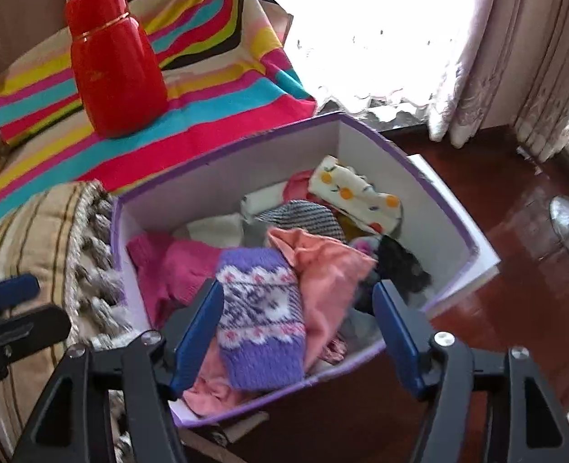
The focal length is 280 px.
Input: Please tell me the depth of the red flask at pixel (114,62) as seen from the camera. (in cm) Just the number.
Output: 26.3
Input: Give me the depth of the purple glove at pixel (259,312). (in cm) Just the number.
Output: 23.0
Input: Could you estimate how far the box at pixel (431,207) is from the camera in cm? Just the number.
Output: 26.2
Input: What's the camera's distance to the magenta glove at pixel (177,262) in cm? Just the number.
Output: 26.5
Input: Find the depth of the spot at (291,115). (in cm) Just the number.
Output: 34.4
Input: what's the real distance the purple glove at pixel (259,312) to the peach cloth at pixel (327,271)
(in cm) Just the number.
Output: 6.9
